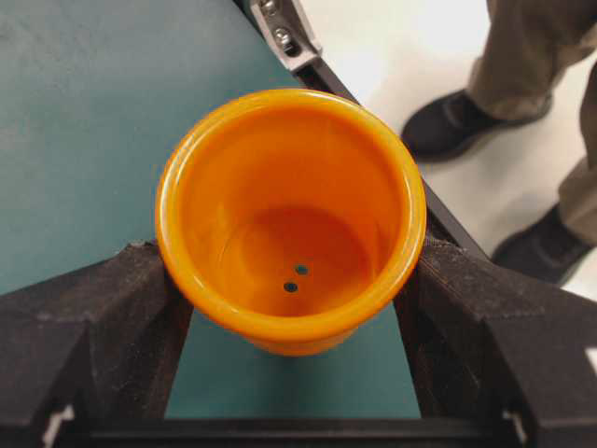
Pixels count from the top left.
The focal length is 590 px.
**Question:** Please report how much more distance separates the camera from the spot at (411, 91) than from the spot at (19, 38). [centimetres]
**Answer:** 63.2

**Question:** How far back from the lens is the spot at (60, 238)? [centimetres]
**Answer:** 19.1

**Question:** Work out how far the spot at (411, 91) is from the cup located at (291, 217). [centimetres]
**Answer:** 73.2

